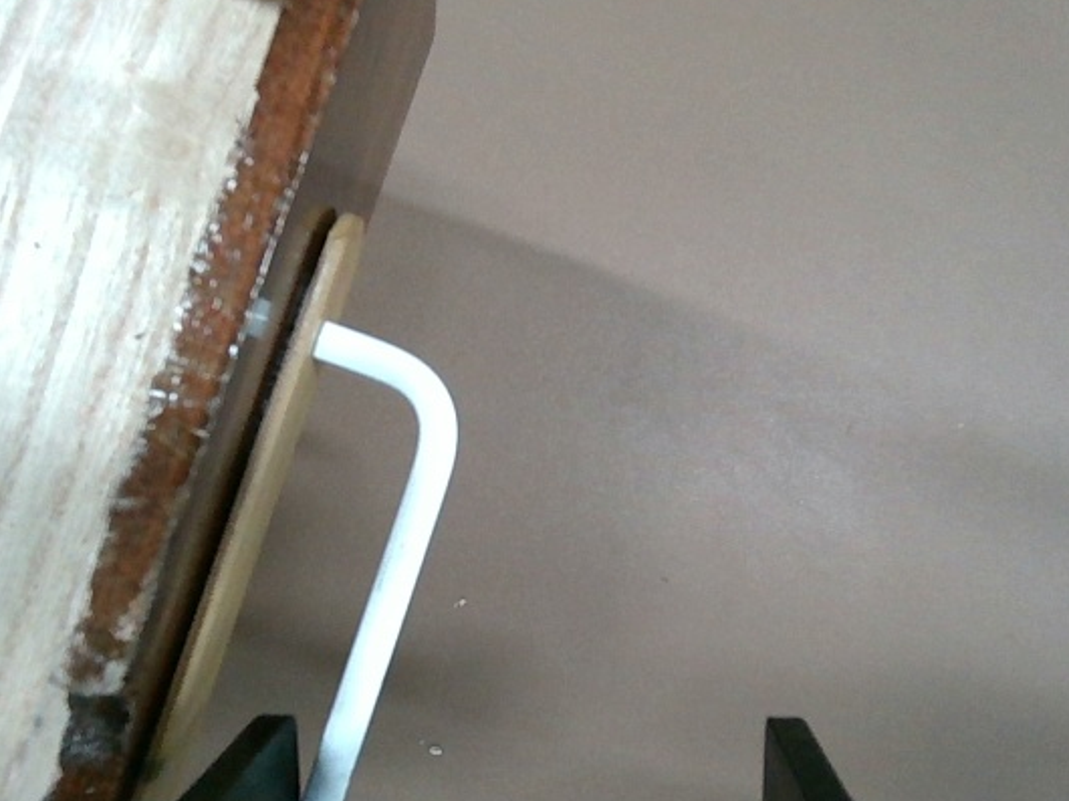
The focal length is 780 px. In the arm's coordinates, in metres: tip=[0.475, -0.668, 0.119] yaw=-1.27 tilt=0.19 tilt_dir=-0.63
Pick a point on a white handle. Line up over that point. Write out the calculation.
White handle: pixel (386, 594)
Where the gripper would land: (504, 639)
Gap right in the image ~ -0.028 m
Gap up in the image ~ 0.039 m
Image right, in the arm's axes = (cos(yaw), sin(yaw)) = (cos(-1.27), sin(-1.27)) = (0.296, -0.955)
Image up, in the arm's axes = (-sin(yaw), cos(yaw)) = (0.955, 0.296)
Move = gap right * image right + gap up * image up = -0.028 * (0.296, -0.955) + 0.039 * (0.955, 0.296) = (0.029, 0.038) m
Target = tip + move = (0.475, -0.668) + (0.029, 0.038) = (0.504, -0.630) m
Length of the move = sqrt(0.029**2 + 0.038**2) = 0.048 m
Lined up before the move (within 0.02 m)? 0.048 >= 0.02, so no
